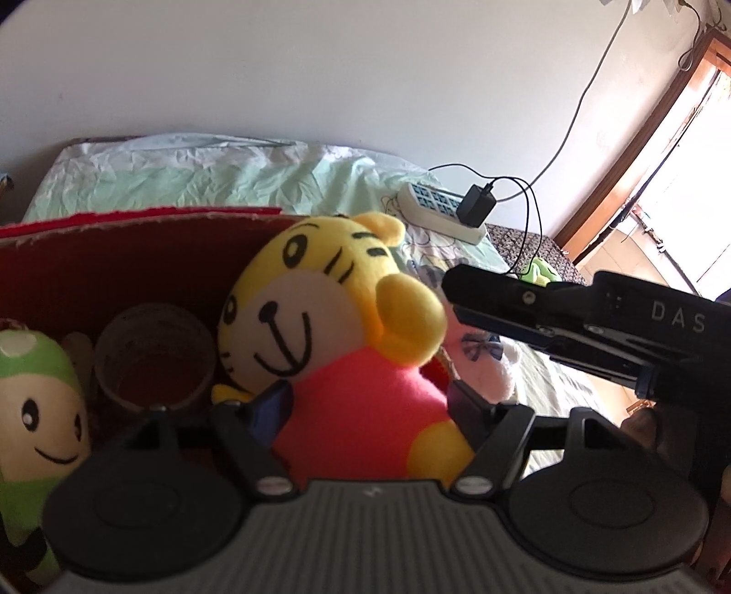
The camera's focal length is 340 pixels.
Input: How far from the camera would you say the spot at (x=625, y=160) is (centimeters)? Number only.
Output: 106.9
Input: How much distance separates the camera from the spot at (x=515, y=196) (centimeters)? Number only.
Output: 101.6
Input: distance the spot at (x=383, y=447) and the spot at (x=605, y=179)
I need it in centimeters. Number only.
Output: 156.1
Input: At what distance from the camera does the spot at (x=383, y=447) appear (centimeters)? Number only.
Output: 12.8
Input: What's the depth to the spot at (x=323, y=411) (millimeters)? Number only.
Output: 142
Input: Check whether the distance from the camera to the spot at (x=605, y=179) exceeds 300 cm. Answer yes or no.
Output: No.
